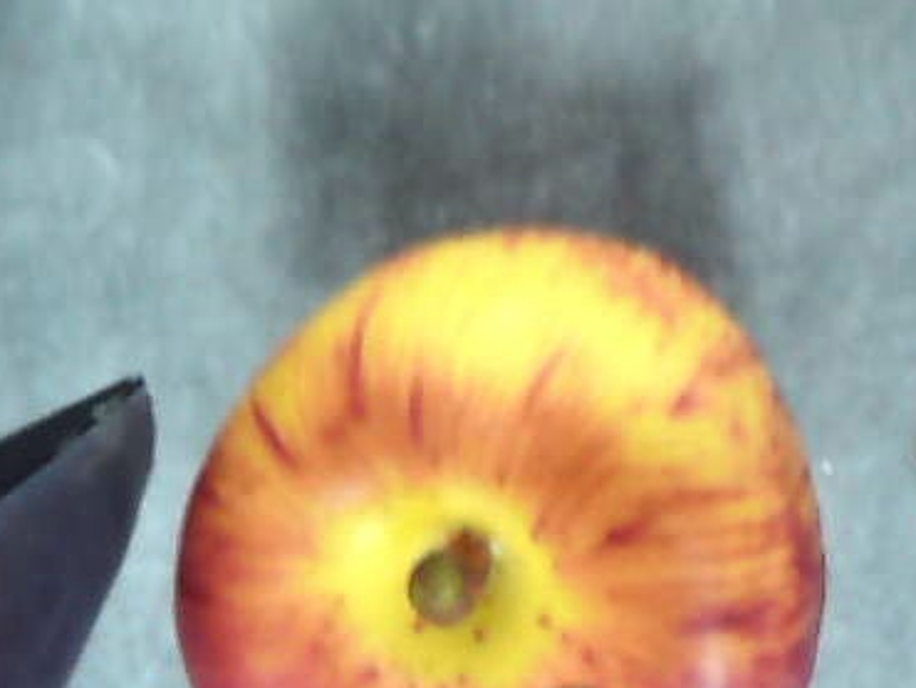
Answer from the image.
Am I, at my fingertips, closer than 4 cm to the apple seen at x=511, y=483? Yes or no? Yes.
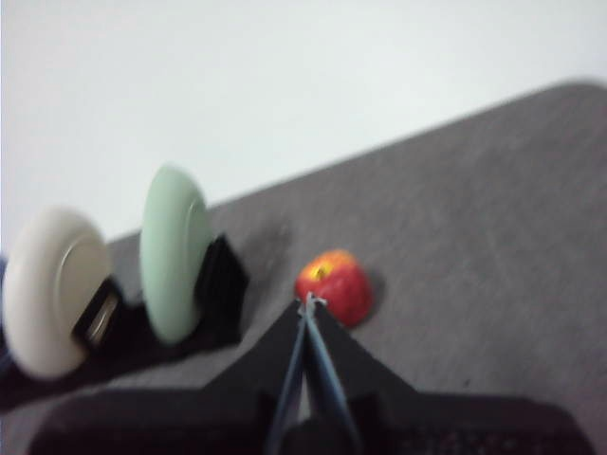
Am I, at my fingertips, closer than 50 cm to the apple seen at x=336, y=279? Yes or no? Yes.
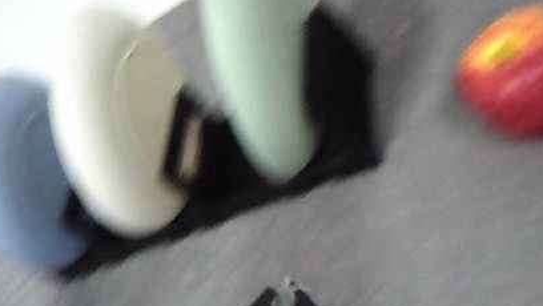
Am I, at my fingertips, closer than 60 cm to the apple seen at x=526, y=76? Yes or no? Yes.
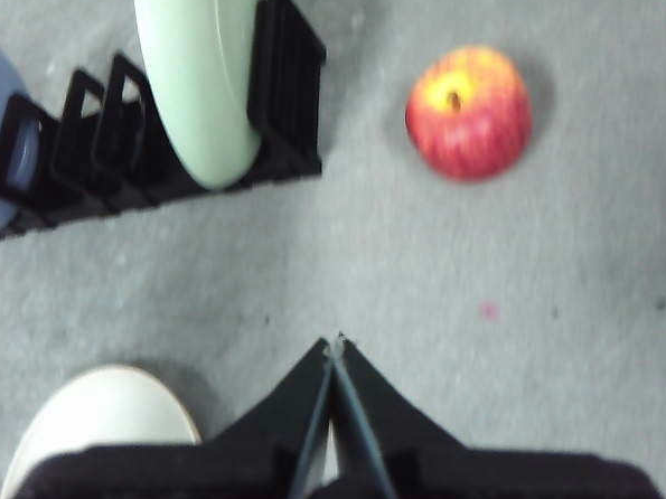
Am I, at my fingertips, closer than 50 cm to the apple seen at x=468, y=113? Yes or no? Yes.
